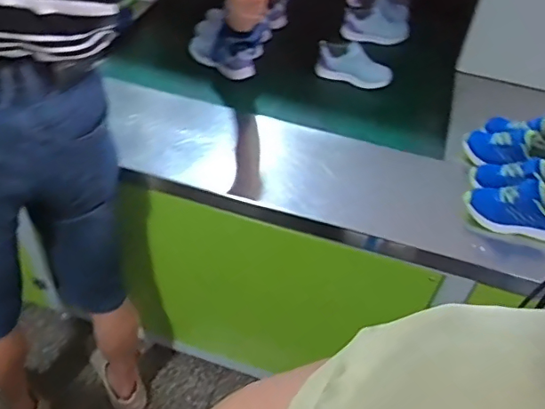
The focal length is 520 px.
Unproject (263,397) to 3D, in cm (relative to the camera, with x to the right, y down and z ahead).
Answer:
(-0.6, 13.7, 37.0)

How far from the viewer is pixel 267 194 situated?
3.033 ft

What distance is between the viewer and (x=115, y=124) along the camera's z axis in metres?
1.026

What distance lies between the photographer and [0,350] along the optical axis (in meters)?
1.062

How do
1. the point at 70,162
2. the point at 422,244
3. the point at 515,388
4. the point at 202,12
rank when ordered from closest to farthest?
the point at 515,388
the point at 70,162
the point at 422,244
the point at 202,12

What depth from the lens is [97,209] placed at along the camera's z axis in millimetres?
882

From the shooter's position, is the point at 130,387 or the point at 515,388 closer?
the point at 515,388

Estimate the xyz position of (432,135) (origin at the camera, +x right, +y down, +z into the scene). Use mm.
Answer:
(345, -148, 1121)

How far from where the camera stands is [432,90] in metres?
1.201

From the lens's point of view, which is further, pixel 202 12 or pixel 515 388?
pixel 202 12

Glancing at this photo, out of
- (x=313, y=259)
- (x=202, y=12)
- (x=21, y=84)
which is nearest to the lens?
(x=21, y=84)

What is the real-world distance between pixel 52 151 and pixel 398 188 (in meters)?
0.571

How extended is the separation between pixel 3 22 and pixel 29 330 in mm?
1120

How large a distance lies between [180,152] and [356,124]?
17.51 inches

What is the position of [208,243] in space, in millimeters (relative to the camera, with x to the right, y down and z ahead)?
(-128, 77, 1041)

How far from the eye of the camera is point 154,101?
1088 mm

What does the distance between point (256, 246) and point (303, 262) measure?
0.096m

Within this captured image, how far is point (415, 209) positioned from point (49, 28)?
2.053ft

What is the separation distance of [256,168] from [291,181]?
79 millimetres

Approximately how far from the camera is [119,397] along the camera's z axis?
4.209 ft

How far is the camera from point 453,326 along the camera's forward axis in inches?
10.43

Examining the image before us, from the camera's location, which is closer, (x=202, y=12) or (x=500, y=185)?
(x=500, y=185)

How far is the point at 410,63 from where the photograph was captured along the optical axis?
1.241 meters
